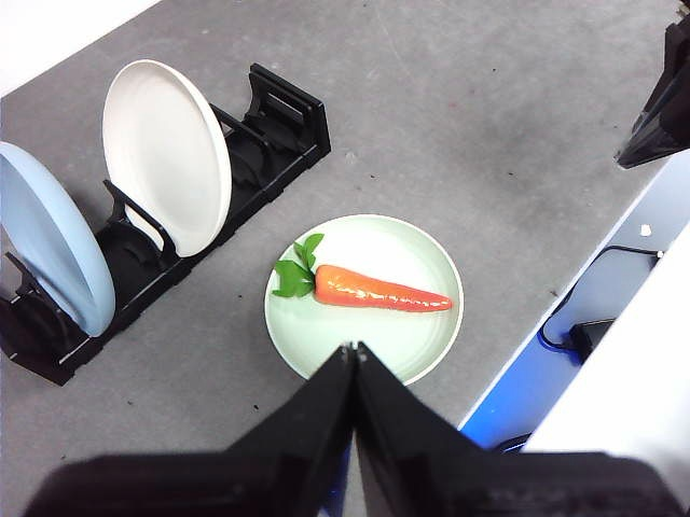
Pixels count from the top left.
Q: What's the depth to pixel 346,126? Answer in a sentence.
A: The z-distance from the camera to pixel 346,126 is 0.644m.
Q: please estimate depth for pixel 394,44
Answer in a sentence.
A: From the lens, pixel 394,44 is about 0.718m away.
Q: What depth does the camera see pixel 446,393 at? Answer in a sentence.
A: Seen from the camera, pixel 446,393 lies at a depth of 0.462m.
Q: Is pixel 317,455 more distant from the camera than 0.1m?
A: No.
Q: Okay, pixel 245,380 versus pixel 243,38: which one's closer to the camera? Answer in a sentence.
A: Between pixel 245,380 and pixel 243,38, the lens is nearest to pixel 245,380.
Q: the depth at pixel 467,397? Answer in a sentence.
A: Pixel 467,397 has a depth from the camera of 0.459m.
